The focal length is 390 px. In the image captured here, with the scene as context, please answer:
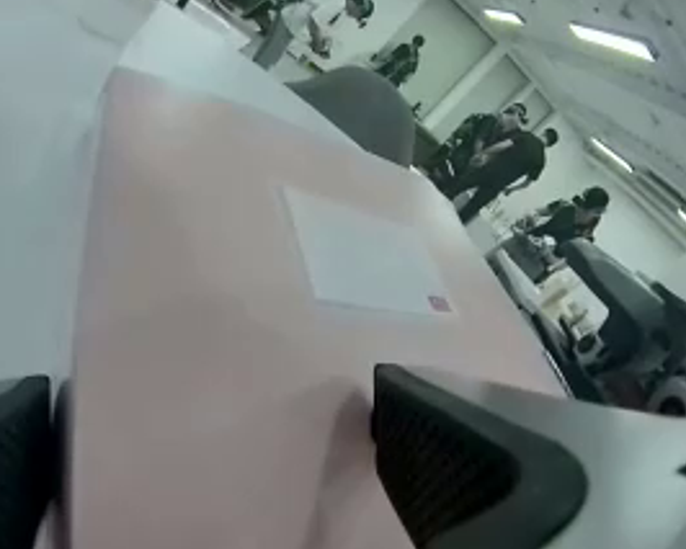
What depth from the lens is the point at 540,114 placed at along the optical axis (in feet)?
20.361

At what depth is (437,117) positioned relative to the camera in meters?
6.054

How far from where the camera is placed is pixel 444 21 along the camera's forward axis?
18.275ft

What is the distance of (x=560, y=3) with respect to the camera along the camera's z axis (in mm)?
3659

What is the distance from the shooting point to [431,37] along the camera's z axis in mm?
5650

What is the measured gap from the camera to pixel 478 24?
221.62 inches

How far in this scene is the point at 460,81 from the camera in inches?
233.45

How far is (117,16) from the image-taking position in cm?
21.4

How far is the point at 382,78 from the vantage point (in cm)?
98.9
